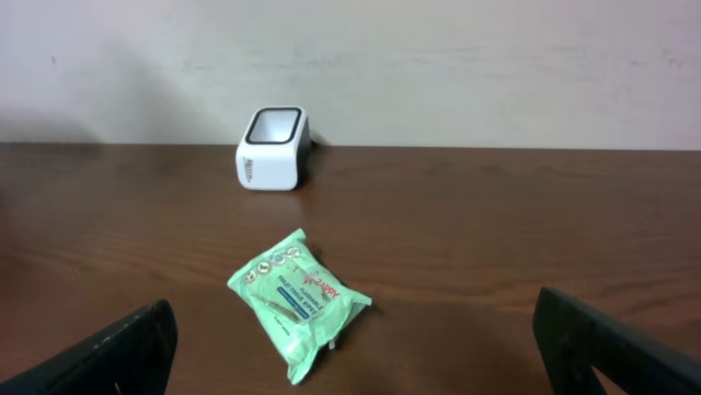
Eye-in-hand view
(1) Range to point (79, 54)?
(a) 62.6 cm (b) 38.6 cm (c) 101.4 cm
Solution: (a)
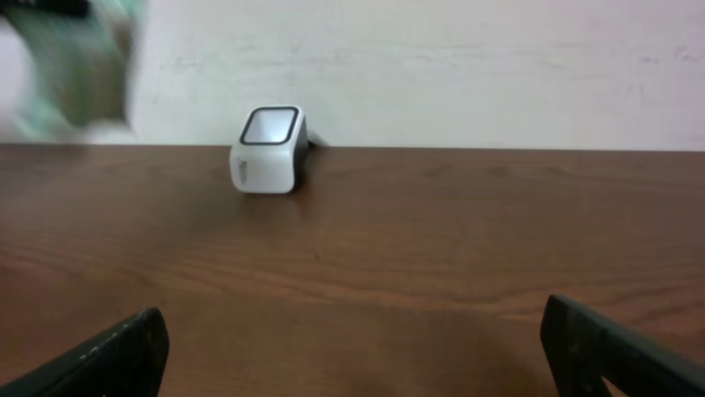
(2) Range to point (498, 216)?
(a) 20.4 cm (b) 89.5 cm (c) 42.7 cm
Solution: (c)
